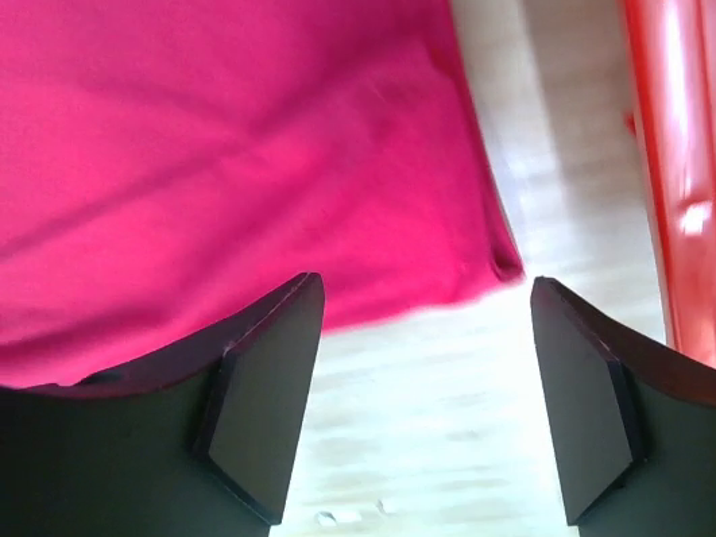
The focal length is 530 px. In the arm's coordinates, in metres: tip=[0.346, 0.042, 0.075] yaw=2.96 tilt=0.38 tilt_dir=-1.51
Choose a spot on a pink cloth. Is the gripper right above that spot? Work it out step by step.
Pink cloth: pixel (237, 114)
Spot straight below the gripper: (442, 185)
Offset right in the picture ≈ -0.078 m
Offset up in the picture ≈ 0.026 m
Picture right, in the arm's axes = (cos(yaw), sin(yaw)) = (cos(2.96), sin(2.96)) = (-0.984, 0.181)
Picture up, in the arm's axes = (-sin(yaw), cos(yaw)) = (-0.181, -0.984)
Move = offset right × picture right + offset up × picture up = -0.078 × (-0.984, 0.181) + 0.026 × (-0.181, -0.984) = (0.072, -0.040) m
Goal = tip + move = (0.346, 0.042) + (0.072, -0.040) = (0.418, 0.002) m
Length of the move = √(0.072² + (-0.040)²) = 0.082 m
Lined up (within 0.02 m)? 0.082 ≥ 0.02, so no
